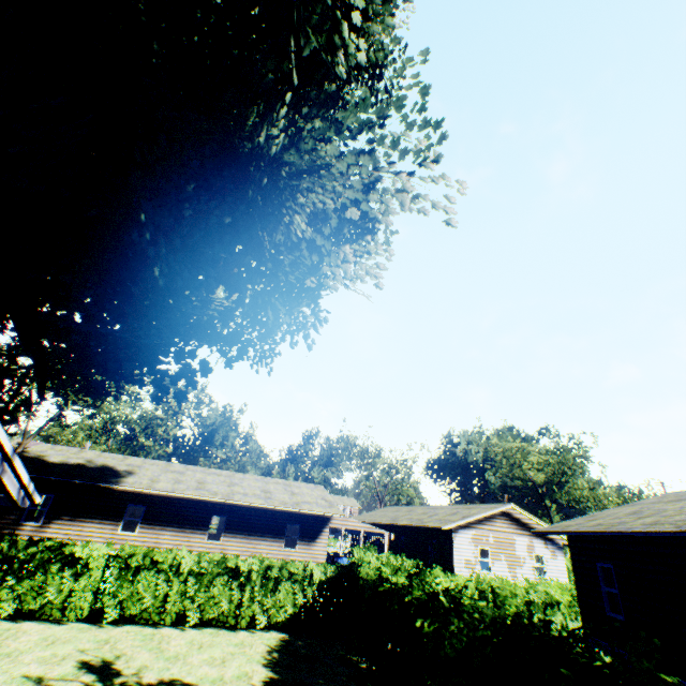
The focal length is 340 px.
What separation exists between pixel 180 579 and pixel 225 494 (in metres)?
10.5

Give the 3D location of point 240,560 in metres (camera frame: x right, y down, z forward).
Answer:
(-4.03, 8.55, 13.51)

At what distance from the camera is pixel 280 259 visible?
10641mm

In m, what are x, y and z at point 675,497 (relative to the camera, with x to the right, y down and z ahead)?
(13.15, 6.12, 13.55)

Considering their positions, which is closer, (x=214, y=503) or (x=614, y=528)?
(x=614, y=528)

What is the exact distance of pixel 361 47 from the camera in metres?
5.29

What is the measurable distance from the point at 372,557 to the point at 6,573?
11.7 meters

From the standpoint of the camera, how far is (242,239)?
642 centimetres

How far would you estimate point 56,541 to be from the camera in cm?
1169

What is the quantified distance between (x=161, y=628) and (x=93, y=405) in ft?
106

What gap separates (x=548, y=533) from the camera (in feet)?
47.0

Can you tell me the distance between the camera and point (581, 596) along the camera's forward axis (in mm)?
13852

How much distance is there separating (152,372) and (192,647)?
32.1ft

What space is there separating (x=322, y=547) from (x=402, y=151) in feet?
79.6

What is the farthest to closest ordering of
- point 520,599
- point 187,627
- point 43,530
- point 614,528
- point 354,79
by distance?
point 43,530
point 520,599
point 187,627
point 614,528
point 354,79

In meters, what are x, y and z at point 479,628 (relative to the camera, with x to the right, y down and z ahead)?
(1.63, 3.40, 4.08)

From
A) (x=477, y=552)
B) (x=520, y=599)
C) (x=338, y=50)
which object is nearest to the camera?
(x=338, y=50)

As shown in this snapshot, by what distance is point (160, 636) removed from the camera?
11.1 meters

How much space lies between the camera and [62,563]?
38.1ft

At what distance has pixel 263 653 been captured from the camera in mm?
10688

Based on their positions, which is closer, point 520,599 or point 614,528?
point 614,528

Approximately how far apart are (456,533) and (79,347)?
1010 inches

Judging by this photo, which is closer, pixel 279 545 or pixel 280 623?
pixel 280 623
